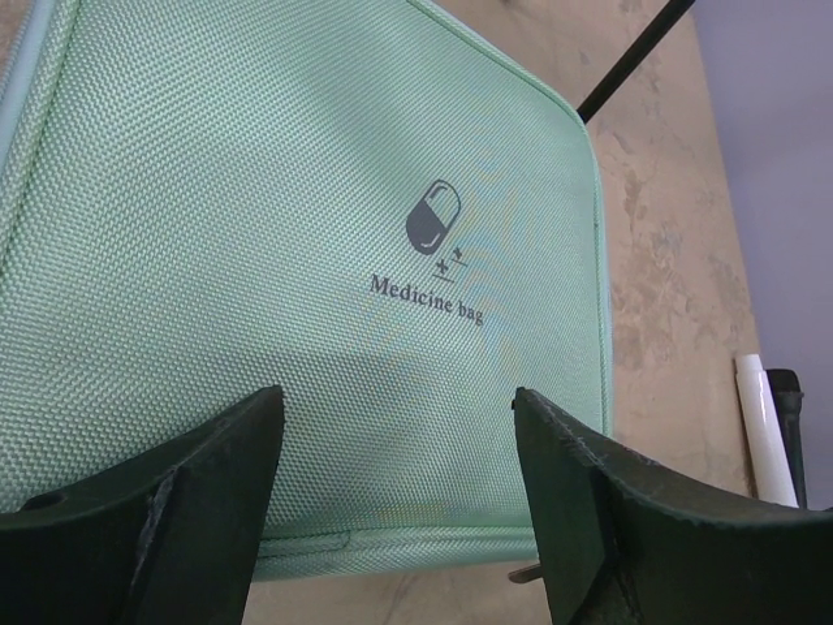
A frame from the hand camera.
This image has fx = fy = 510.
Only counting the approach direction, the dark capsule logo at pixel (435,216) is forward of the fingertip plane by 8 centimetres.
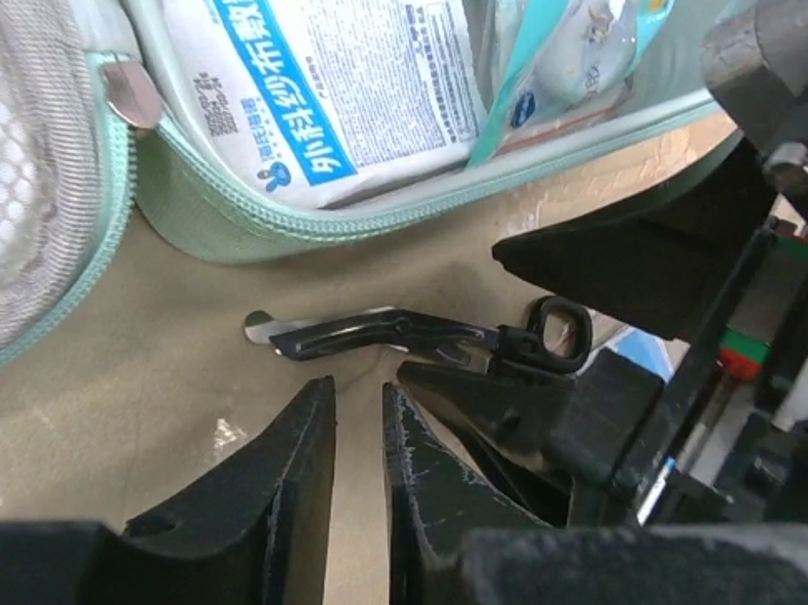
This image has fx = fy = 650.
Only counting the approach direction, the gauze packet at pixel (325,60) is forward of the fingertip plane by 11 centimetres.
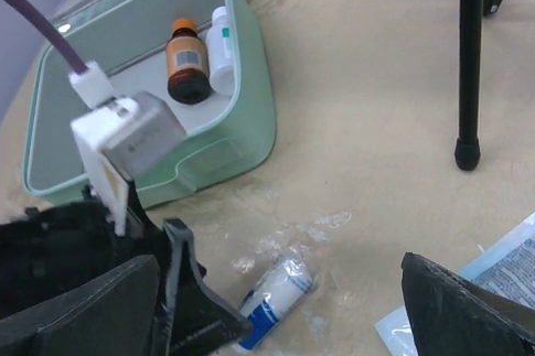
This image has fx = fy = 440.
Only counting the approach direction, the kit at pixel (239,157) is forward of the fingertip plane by 21 centimetres.
